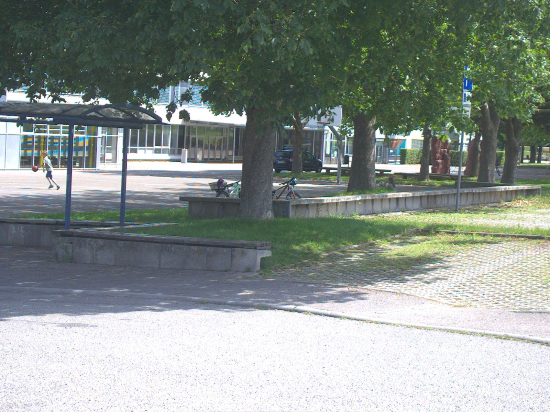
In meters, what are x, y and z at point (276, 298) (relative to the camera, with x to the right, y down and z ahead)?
(0.02, 1.08, 13.81)

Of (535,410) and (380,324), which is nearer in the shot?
(535,410)

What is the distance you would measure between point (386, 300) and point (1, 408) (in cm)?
658

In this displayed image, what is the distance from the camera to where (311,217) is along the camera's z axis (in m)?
21.4

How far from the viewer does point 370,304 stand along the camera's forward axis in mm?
13306

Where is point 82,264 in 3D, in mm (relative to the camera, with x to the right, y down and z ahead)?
(-2879, 866, 17592)

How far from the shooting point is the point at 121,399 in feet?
26.8

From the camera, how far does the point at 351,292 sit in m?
14.3

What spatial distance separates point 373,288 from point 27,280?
15.5ft

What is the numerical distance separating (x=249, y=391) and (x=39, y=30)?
27.0ft

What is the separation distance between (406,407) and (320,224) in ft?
37.2

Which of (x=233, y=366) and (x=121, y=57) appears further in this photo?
(x=121, y=57)

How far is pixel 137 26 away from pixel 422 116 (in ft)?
23.6

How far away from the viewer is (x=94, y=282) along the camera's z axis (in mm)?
15599

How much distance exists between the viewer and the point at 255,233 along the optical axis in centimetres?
1815

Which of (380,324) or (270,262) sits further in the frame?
(270,262)

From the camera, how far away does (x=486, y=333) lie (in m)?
11.4

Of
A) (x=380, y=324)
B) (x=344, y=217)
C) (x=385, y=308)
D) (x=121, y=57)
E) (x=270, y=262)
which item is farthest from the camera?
(x=344, y=217)

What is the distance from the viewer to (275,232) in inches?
717

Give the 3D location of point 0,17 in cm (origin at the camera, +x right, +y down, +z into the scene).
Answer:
(-387, -264, 1653)

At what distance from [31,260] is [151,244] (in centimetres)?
254

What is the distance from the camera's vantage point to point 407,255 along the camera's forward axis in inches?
695

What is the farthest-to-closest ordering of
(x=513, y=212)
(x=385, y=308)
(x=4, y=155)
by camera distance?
(x=4, y=155) → (x=513, y=212) → (x=385, y=308)
